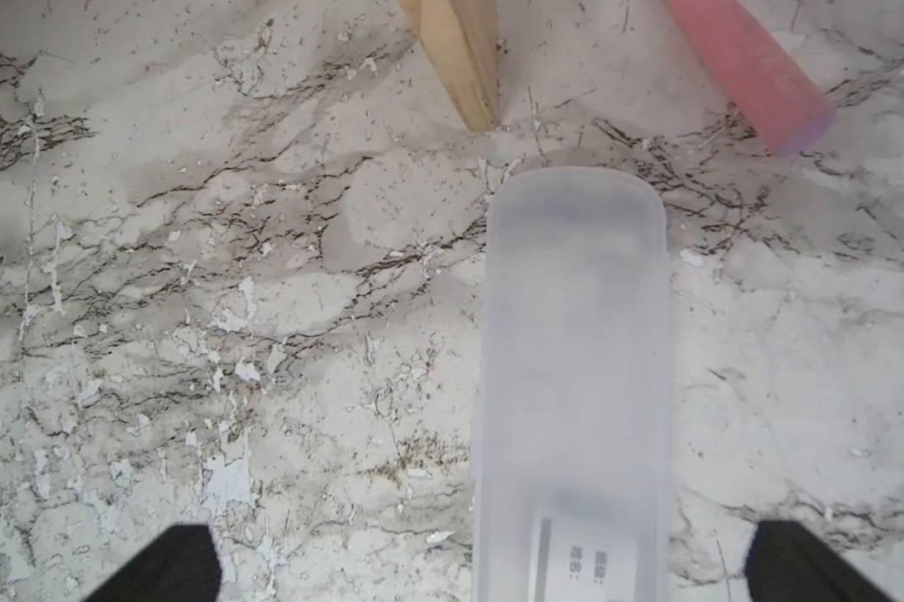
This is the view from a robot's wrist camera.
Horizontally, the pink handle at [748, 63] is offset from the gripper to the right.
Along where the gripper points, the separation between its tips and the pink handle at [748, 63] is 16.4 cm.
The up/down move of the end effector in its own frame that lines it up with the pink handle at [748, 63] is 4.5 cm up.
